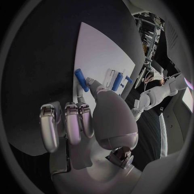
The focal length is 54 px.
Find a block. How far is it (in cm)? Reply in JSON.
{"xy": [117, 82], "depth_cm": 19.2}
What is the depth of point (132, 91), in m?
1.991
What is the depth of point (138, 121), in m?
1.076
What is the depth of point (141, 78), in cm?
131.8
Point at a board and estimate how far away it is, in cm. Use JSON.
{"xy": [105, 53], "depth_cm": 12.4}
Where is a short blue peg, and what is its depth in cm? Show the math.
Position in the image: (82, 79)
Endpoints: (76, 69), (87, 91)
Apparent span = sqrt((87 - 76)**2 + (91 - 69)**2) = 25 px
Actual span ~ 5.4 cm
Depth = focal length * actual span / apparent span = 54 * 5.4 / 25 = 11.7 cm
